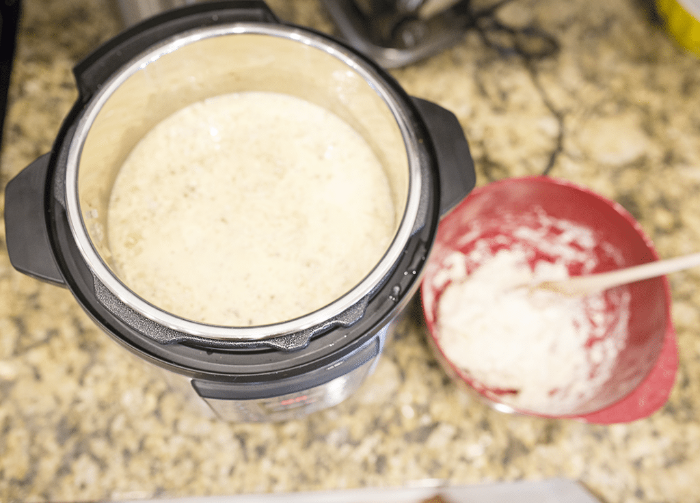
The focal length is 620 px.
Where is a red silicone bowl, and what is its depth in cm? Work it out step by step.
Pixel: (645, 304)
Opposite edges: (473, 191), (670, 388)
Span in pixels = √((670 − 473)² + (388 − 191)²) = 279 px
Real span ≈ 24.8 cm
Depth = focal length × real span ÷ span in pixels = 620 × 24.8 ÷ 279 = 55.1 cm
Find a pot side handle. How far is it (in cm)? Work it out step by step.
Pixel: (30, 223)
Opposite edges: (24, 169), (37, 277)
Span in pixels = √((37 − 24)² + (277 − 169)²) = 109 px
Real span ≈ 7.0 cm
Depth = focal length × real span ÷ span in pixels = 620 × 7.0 ÷ 109 = 39.8 cm
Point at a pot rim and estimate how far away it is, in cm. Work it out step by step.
Pixel: (281, 327)
Opposite edges: (68, 212), (418, 167)
Span in pixels = √((418 − 68)² + (212 − 167)²) = 353 px
Real span ≈ 22.5 cm
Depth = focal length × real span ÷ span in pixels = 620 × 22.5 ÷ 353 = 39.5 cm
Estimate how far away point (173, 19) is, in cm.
44.8
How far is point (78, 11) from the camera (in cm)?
63.5
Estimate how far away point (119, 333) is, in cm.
37.8
